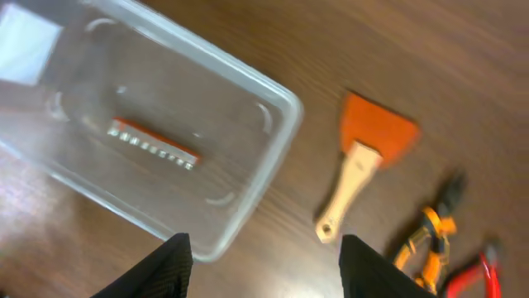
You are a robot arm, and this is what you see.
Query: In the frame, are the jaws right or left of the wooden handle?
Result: left
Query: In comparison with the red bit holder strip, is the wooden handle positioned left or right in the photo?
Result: right
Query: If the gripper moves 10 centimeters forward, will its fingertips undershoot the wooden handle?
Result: yes
